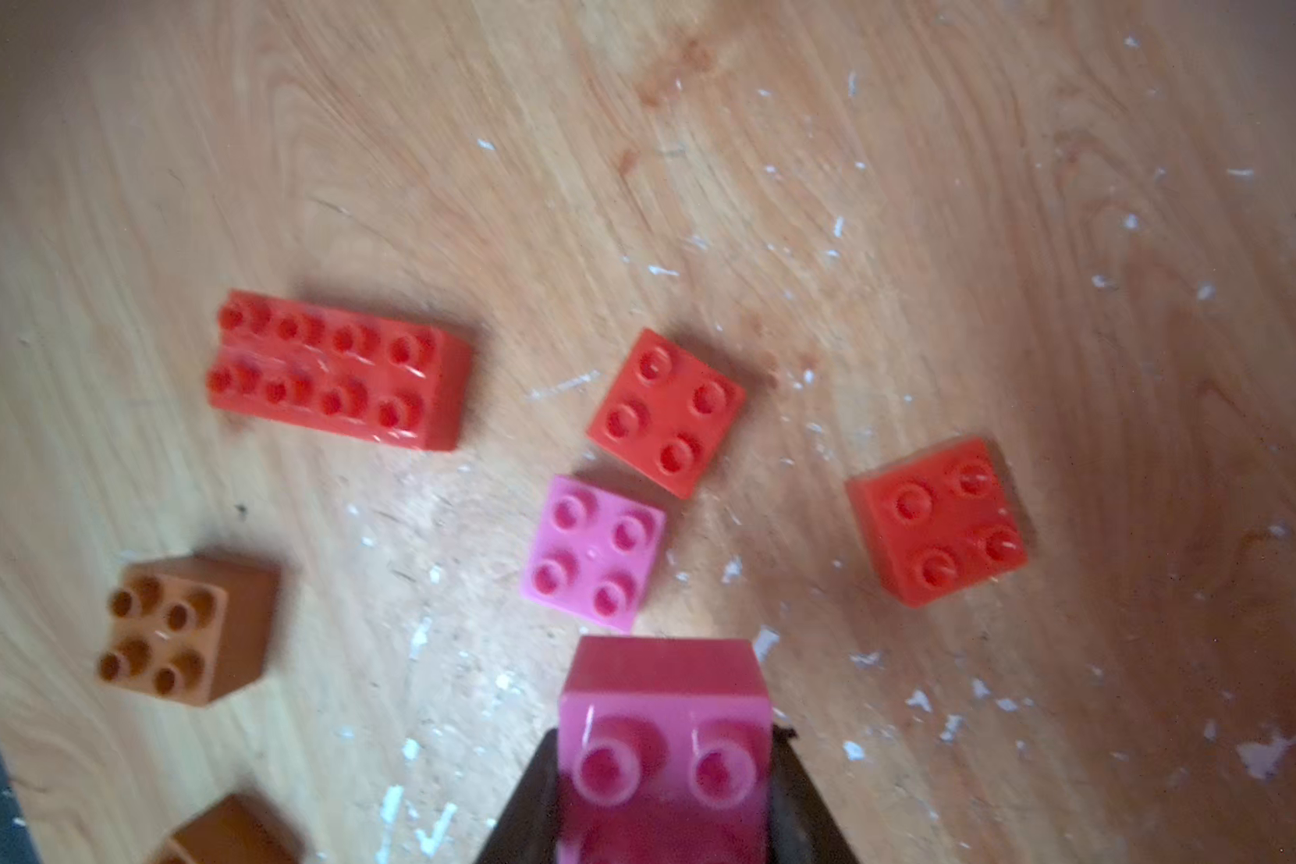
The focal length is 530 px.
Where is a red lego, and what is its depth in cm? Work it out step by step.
Position in the image: (354, 375)
Opposite edges: (218, 349), (463, 395)
Span in pixels = √((463 - 218)² + (395 - 349)²) = 249 px
Physical span ≈ 6.7 cm
Depth = focal length · physical span / span in pixels = 530 · 6.7 / 249 = 14.3 cm
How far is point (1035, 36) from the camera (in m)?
0.151
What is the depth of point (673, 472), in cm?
13.2
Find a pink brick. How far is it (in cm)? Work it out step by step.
Position in the image: (666, 710)
Opposite edges: (561, 774), (767, 779)
Span in pixels = √((767 - 561)² + (779 - 774)²) = 206 px
Physical span ≈ 3.0 cm
Depth = focal length · physical span / span in pixels = 530 · 3.0 / 206 = 7.7 cm
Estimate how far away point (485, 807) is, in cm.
15.6
